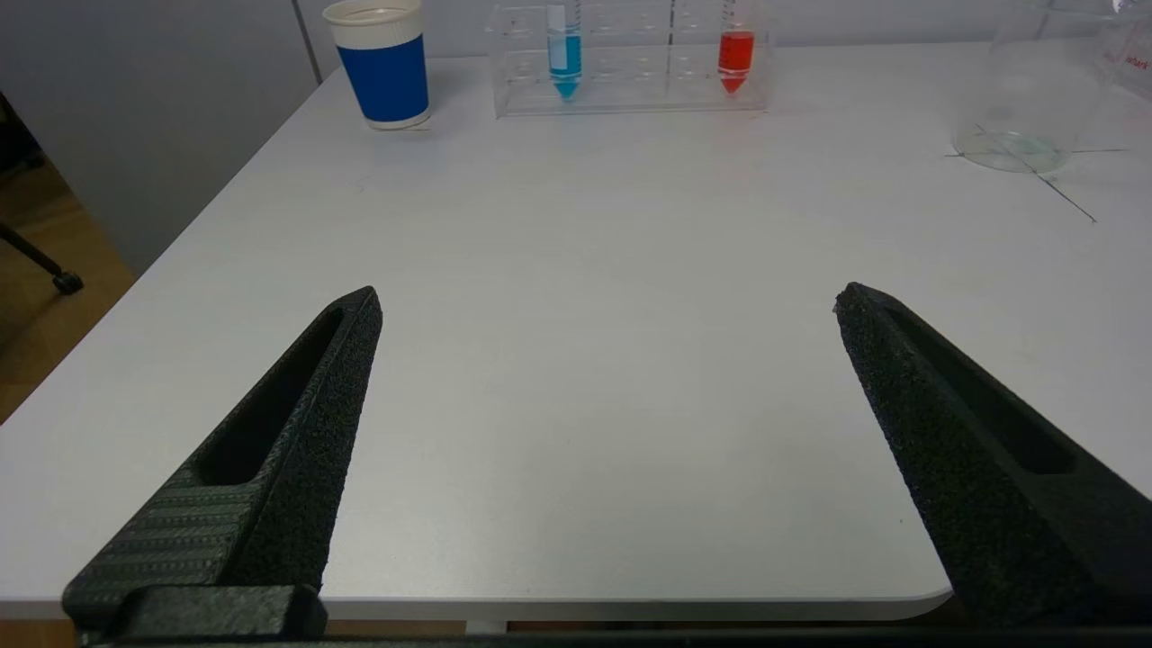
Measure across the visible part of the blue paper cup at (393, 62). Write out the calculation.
Actual span ≈ 6.5 cm
Edges: (344, 66), (424, 60)
Span in the image = √((424 − 344)² + (66 − 60)²) = 80 px
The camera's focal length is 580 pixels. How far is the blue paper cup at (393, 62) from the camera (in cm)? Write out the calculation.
Depth = focal length × actual span ÷ span in the image = 580 × 6.5 ÷ 80 = 47.1 cm
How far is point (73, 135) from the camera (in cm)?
81.4
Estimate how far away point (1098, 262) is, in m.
0.336
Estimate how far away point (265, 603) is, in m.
0.058
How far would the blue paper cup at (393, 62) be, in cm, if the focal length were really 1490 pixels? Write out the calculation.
Depth = focal length × actual span ÷ span in the image = 1490 × 6.5 ÷ 80 = 121.1 cm
